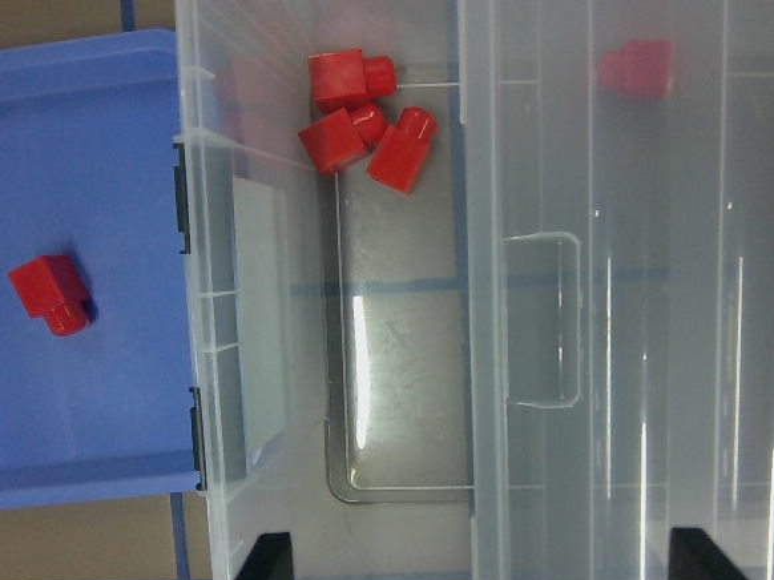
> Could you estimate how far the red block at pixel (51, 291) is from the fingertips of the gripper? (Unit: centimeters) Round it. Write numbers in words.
forty-one centimetres
